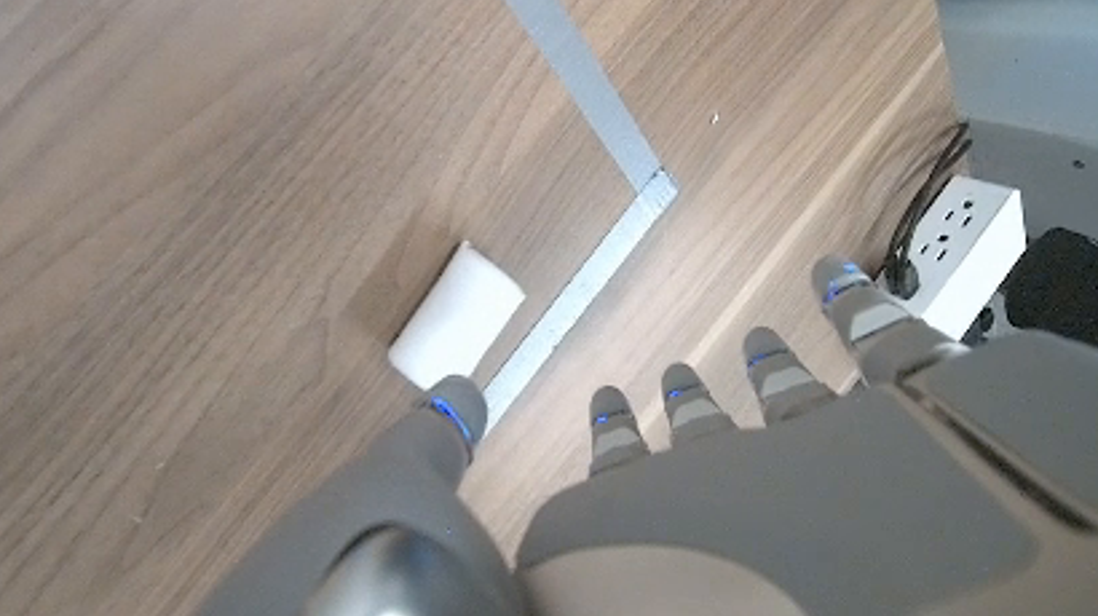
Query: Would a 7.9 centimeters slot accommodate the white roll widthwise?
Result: Yes
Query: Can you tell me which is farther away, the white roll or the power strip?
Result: The power strip
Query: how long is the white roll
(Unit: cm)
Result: 5.3 centimeters
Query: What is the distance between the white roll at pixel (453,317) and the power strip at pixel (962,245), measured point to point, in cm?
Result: 34.9 centimeters
